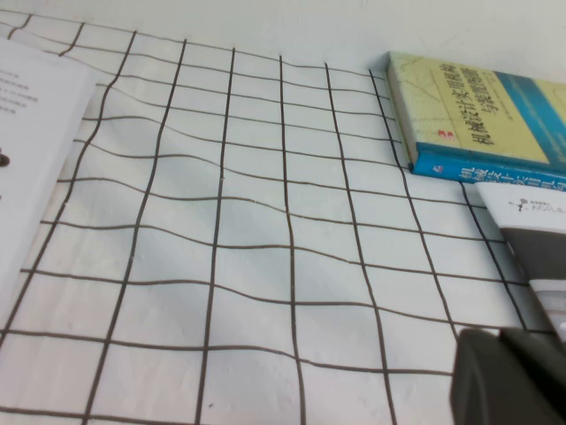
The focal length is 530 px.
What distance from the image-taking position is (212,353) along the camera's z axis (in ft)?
0.90

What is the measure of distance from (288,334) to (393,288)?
0.263 ft

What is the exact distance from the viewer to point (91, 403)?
0.25 m

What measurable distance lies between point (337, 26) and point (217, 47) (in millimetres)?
122

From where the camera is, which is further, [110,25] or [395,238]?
[110,25]

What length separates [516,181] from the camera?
1.420ft

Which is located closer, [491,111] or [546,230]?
[546,230]

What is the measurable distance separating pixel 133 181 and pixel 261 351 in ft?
0.50

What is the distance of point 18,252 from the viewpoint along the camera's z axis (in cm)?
29.8

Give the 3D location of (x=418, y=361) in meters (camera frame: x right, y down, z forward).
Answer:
(0.075, 0.076, 0.297)

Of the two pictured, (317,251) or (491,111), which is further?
(491,111)

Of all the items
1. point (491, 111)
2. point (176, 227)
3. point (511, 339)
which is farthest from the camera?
point (491, 111)

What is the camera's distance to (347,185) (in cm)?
40.8

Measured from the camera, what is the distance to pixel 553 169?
430mm

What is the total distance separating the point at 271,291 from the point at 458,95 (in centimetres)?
30.4

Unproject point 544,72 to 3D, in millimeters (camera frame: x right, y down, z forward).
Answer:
(281, -162, 578)

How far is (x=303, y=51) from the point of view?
1.819ft

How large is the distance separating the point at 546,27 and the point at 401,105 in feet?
0.62

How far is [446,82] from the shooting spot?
0.52m

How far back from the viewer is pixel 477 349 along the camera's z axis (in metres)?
0.10

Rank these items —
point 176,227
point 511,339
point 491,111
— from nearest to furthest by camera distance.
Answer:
point 511,339 → point 176,227 → point 491,111

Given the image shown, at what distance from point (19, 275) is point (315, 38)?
0.38 m

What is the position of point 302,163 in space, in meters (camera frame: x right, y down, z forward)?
(0.016, -0.048, 0.420)
